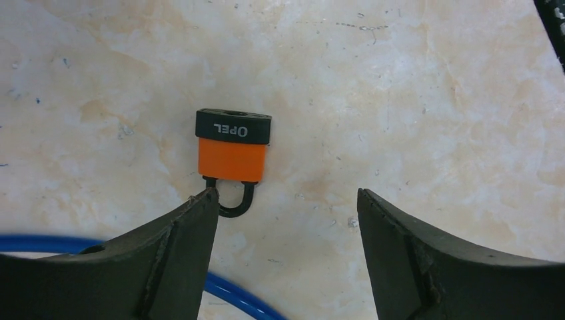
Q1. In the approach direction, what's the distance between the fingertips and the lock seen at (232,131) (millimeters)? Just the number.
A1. 41

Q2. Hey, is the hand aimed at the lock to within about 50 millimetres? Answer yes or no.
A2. yes

